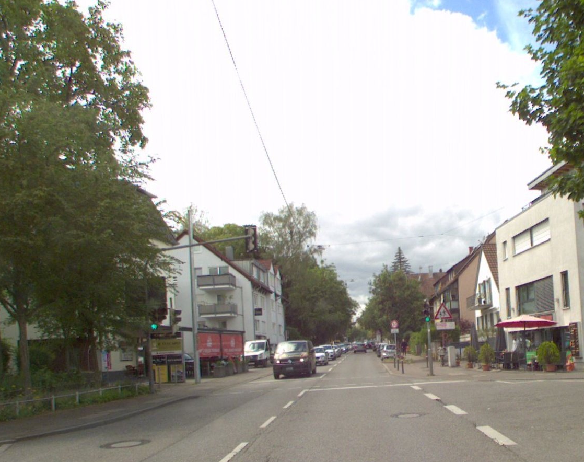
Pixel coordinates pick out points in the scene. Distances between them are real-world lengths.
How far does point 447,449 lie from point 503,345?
19224 millimetres

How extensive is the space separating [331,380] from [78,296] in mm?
11660

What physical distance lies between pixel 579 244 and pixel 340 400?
1350cm

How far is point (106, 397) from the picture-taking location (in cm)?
1592

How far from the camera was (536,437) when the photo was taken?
6.90 m

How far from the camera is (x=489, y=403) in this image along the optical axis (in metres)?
10.6

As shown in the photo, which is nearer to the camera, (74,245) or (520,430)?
(520,430)

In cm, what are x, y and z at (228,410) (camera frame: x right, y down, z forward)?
(-164, 458, 1297)

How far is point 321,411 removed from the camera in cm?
1143

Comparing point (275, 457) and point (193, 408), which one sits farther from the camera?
point (193, 408)

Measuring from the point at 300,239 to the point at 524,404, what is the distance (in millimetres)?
62679

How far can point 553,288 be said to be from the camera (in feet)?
72.7

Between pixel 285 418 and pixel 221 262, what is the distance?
41.6m

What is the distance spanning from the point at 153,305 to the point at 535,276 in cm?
1795

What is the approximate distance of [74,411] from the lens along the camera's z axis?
13.9m

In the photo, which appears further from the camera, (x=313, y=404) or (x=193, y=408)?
(x=193, y=408)

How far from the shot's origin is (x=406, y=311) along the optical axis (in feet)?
126

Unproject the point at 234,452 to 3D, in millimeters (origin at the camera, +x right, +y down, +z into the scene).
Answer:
(-858, 3226, 7286)

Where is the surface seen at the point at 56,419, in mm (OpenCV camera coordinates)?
(-5470, 4412, 12315)

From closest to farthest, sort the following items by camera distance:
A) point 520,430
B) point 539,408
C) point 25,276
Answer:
point 520,430
point 539,408
point 25,276

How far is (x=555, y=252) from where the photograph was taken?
2228 cm

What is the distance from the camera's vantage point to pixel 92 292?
1456 cm

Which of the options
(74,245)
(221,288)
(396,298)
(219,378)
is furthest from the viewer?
(221,288)
